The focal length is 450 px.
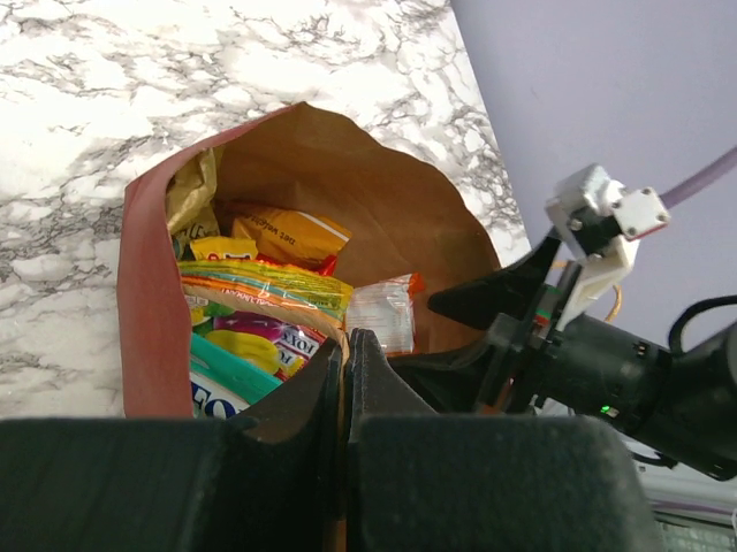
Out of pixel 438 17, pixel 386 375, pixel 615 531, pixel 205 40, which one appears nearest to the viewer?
pixel 615 531

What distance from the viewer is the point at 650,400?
23.6cm

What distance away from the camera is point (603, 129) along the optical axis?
2.385ft

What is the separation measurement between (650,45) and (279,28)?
0.53 metres

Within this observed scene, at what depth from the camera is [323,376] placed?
3.88 inches

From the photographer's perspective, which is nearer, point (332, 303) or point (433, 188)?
point (332, 303)

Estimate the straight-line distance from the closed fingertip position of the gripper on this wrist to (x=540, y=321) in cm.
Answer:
12.7

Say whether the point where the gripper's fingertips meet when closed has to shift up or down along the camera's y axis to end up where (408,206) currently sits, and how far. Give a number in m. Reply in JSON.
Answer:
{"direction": "up", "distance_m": 0.081}

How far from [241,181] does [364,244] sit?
0.382 ft

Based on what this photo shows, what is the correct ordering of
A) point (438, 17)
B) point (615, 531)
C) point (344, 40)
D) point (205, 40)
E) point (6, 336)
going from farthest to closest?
point (438, 17) → point (344, 40) → point (205, 40) → point (6, 336) → point (615, 531)

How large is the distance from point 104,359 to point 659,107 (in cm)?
78.5

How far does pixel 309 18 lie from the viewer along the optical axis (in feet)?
1.95

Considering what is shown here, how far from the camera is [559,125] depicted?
0.78 m

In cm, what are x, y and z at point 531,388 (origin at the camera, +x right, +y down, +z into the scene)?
(8.8, 5.9, 24.9)

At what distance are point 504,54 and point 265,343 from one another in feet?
2.47

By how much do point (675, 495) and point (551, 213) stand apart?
0.84 m

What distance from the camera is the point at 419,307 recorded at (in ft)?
1.32

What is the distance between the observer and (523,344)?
0.737ft

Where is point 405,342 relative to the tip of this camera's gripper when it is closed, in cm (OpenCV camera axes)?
(3.5, 3.2, 23.2)

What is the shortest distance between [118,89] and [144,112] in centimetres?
2.9

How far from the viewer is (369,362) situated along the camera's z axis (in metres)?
0.11

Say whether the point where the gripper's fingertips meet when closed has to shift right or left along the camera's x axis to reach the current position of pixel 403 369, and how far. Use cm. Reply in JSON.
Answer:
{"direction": "right", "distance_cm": 2.7}

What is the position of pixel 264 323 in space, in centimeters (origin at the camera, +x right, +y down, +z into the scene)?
(-7.3, 2.8, 30.4)

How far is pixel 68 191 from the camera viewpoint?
38.7 centimetres

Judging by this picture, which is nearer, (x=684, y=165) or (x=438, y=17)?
(x=684, y=165)

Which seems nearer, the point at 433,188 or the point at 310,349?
the point at 310,349

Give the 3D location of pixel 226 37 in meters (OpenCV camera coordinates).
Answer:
(-0.168, -0.281, 0.512)
